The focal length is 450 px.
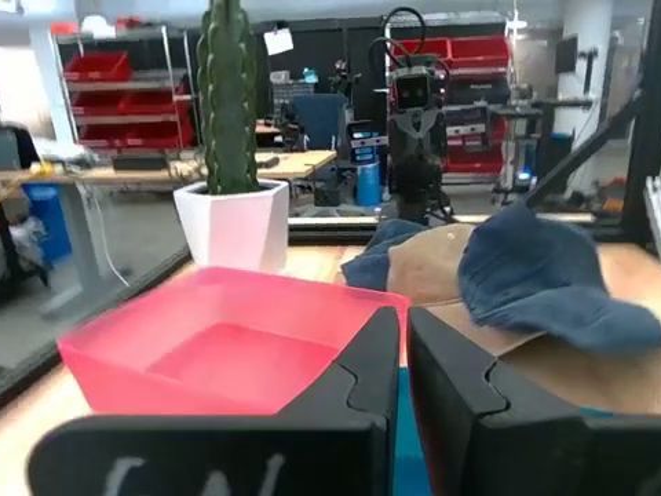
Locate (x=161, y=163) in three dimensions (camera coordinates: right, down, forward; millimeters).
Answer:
(-857, -433, 2344)

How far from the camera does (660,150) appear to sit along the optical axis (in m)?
0.649

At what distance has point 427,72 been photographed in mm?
585

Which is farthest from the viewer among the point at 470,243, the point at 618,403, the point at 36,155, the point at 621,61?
the point at 621,61

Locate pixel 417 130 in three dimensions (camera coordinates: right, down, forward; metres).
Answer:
(0.112, -0.150, 0.562)

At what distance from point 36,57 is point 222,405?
6316 mm

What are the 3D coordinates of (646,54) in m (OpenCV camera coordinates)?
(0.465, -0.285, 0.619)

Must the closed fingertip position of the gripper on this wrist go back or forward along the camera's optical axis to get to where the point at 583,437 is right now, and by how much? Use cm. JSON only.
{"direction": "back", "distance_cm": 7.3}

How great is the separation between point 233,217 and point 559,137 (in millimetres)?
4605

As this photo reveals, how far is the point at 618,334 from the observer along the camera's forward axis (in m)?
0.337

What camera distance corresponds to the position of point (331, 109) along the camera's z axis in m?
4.541

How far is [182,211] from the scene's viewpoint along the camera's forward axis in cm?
58.6

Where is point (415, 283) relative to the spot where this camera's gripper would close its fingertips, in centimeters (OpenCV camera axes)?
(7.9, 2.0, 39.6)

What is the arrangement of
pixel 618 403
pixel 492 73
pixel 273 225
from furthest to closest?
pixel 492 73
pixel 273 225
pixel 618 403

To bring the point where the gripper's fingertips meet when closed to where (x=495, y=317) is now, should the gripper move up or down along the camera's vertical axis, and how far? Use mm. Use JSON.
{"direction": "down", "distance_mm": 41}

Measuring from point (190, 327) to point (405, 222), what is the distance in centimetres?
35.5

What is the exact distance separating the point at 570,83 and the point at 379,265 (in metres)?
4.677

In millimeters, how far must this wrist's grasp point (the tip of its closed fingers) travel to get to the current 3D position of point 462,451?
44

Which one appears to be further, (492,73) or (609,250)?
(492,73)

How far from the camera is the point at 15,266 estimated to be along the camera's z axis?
3.118 meters

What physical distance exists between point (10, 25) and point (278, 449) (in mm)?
6427

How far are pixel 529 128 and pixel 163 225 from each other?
3801 millimetres

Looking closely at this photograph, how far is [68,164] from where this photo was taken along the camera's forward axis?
100.68 inches

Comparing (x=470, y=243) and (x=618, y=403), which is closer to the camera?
(x=618, y=403)

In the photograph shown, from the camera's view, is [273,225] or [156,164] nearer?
[273,225]

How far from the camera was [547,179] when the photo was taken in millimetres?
704

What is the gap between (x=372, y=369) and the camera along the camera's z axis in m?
0.072
